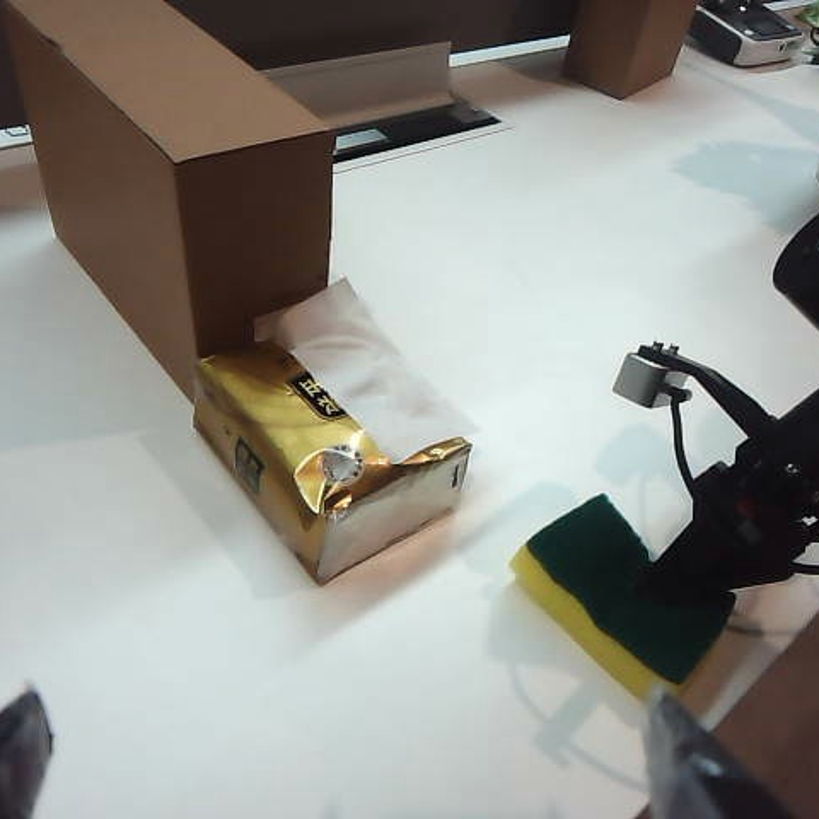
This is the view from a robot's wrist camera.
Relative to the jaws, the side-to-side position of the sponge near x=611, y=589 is eleven centimetres right.
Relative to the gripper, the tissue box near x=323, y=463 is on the left.
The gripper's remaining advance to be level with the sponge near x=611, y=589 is twenty-four centimetres.
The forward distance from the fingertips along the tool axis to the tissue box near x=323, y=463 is twenty-six centimetres.
